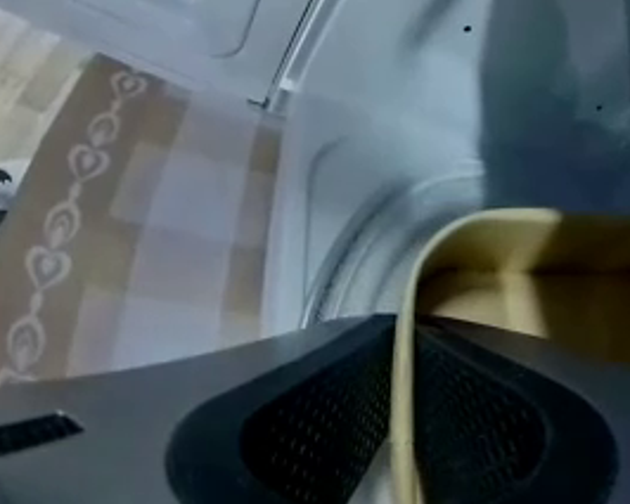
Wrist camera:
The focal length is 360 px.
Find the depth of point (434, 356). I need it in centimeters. approx. 10 cm
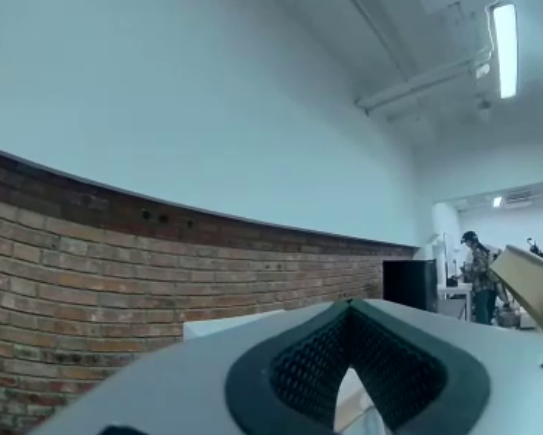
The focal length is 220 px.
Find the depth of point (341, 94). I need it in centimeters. approx. 179 cm
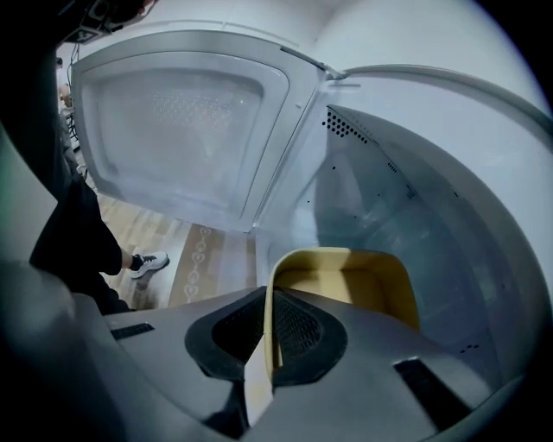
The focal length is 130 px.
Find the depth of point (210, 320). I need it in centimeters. approx. 6 cm
